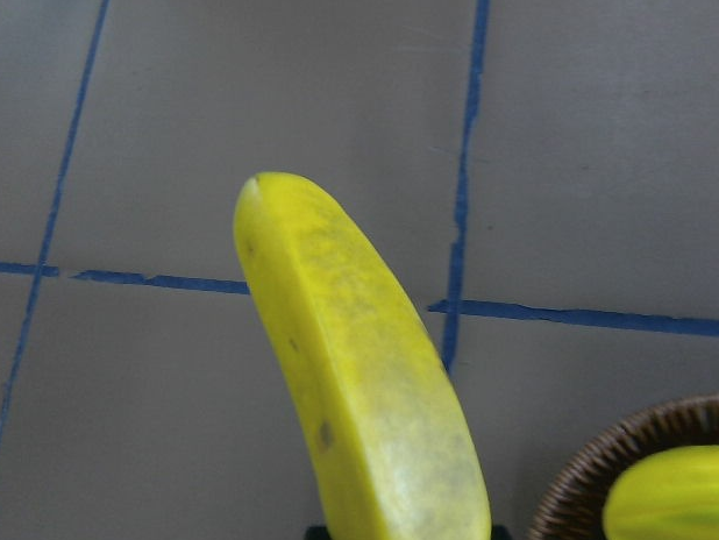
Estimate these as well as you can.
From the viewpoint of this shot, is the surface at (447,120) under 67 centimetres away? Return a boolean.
true

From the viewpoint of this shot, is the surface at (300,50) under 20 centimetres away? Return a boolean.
false

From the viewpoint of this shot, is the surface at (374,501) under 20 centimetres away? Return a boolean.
true

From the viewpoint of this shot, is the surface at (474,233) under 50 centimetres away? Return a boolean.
true

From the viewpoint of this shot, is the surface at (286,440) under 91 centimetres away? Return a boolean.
true

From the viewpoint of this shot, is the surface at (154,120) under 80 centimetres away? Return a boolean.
true

